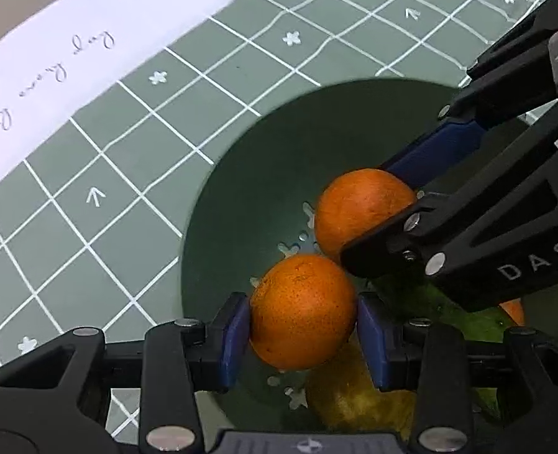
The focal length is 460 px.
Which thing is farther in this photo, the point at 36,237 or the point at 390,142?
the point at 36,237

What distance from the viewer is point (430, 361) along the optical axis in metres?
0.086

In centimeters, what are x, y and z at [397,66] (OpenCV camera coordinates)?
(8.8, -11.9, 32.3)

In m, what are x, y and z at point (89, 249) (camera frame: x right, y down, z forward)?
(-0.119, 0.015, 0.274)

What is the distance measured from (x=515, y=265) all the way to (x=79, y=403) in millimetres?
94

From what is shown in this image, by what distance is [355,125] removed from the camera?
0.784 ft

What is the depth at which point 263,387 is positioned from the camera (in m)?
0.211

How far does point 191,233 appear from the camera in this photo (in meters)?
0.189

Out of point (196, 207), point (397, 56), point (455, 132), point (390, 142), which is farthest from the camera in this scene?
point (397, 56)

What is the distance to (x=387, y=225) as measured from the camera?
154mm

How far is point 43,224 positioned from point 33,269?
0.032 meters

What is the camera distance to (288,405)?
21.9cm

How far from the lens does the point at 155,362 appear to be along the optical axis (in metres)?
0.088

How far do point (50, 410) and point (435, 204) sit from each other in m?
0.118

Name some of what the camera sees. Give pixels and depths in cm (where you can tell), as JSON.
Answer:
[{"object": "dark green bowl", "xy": [245, 176], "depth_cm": 21.6}, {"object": "orange", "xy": [304, 313], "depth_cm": 14.3}, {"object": "green fruit", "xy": [430, 301]}, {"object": "yellow fruit", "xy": [355, 399], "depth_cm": 17.7}]

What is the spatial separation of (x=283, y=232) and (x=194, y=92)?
13.4 cm

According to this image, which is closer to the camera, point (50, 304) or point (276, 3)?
point (50, 304)

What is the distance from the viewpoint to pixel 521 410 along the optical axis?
0.072 metres
